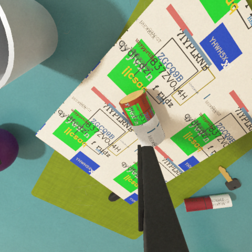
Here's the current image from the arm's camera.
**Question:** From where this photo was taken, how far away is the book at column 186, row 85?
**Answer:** The camera is 158 millimeters from the book at column 186, row 85.

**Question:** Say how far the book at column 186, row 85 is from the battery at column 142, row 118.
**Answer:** Looks like 52 millimeters.

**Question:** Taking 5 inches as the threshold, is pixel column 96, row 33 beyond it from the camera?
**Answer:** Yes

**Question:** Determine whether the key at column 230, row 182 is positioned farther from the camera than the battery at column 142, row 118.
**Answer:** Yes

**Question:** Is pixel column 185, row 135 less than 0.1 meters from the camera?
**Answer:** No

